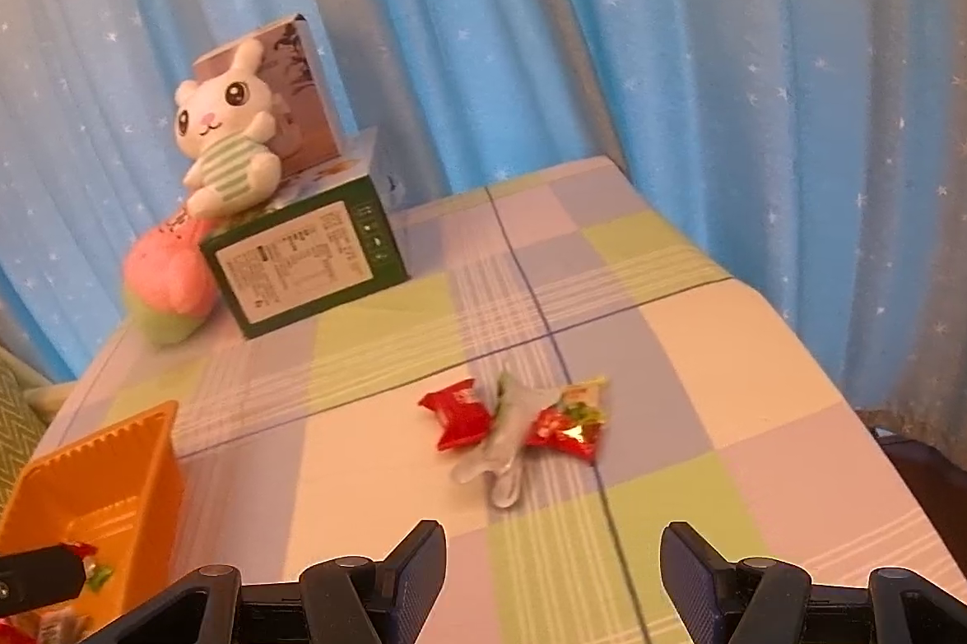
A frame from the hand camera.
<question>Which half of the photo should I crop off to keep the green carton @ 318,247, right or left?</question>
<answer>right</answer>
<question>If the green carton @ 318,247 slid sideways at a constant speed, which way, left or right, would get it out of the photo sooner?</question>
<answer>left</answer>
